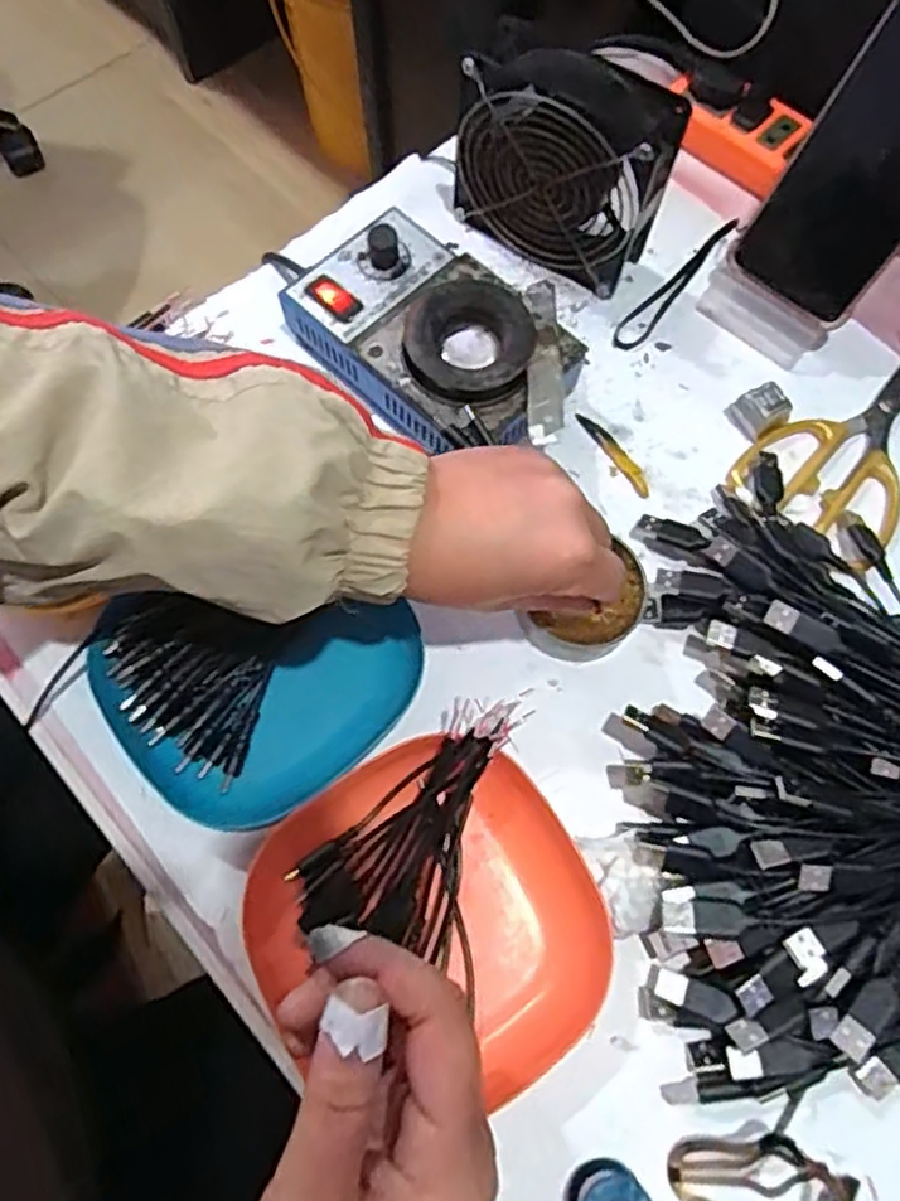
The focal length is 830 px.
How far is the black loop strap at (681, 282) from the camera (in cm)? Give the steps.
Edges: (613, 347), (739, 222)
True size ≈ 11.1 cm
Size in pixels = sqrt((739 - 613)^2 + (347 - 222)^2) = 177 px
Distance from the camera = focal length * true size / size in pixels = 830 * 11.1 / 177 = 52.1 cm
